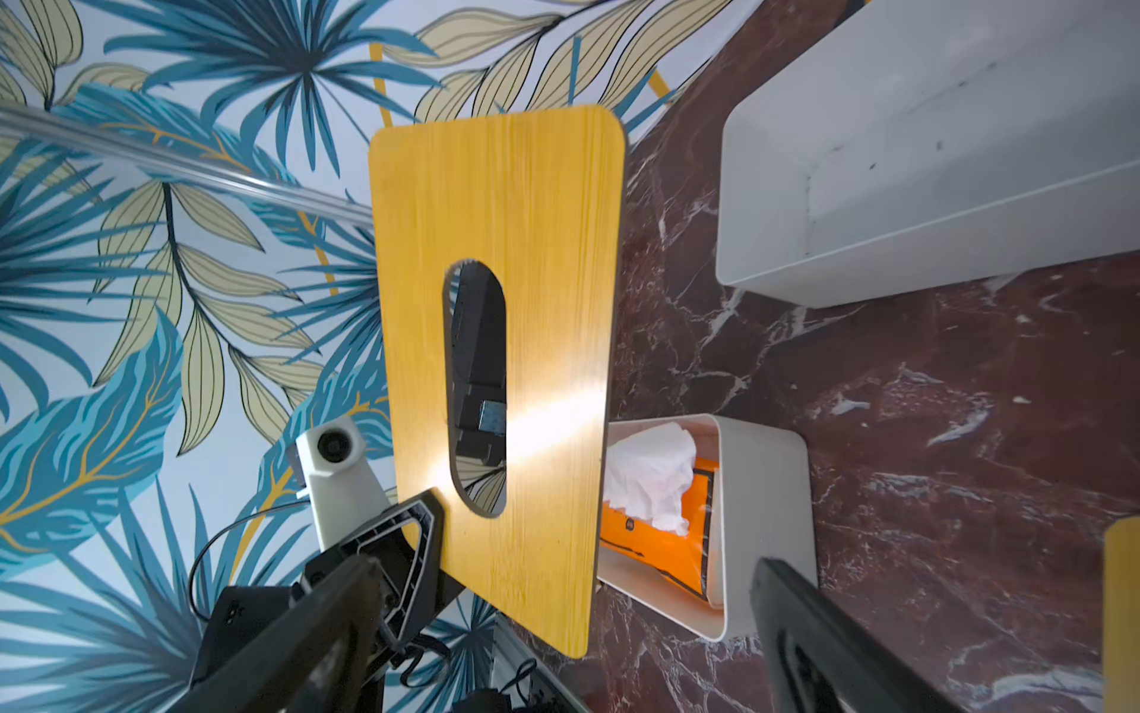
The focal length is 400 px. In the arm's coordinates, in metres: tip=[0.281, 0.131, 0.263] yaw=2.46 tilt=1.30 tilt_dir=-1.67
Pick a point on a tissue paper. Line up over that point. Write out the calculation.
Tissue paper: at (647, 476)
Going straight down, the gripper lands at: (1027, 579)
Error right in the picture ≈ -0.170 m
Error up in the picture ≈ 0.067 m
Picture right, in the arm's axes = (cos(yaw), sin(yaw)) = (cos(2.46), sin(2.46)) = (-0.777, 0.630)
Picture up, in the arm's axes = (-sin(yaw), cos(yaw)) = (-0.630, -0.777)
Move = error right * picture right + error up * picture up = -0.170 * (-0.777, 0.630) + 0.067 * (-0.630, -0.777) = (0.090, -0.159) m
New position = tip + move = (0.281, 0.131) + (0.090, -0.159) = (0.371, -0.028) m
Distance to move = sqrt(0.090^2 + (-0.159)^2) = 0.183 m
Already lined up (within 0.02 m)? 0.183 >= 0.02, so no
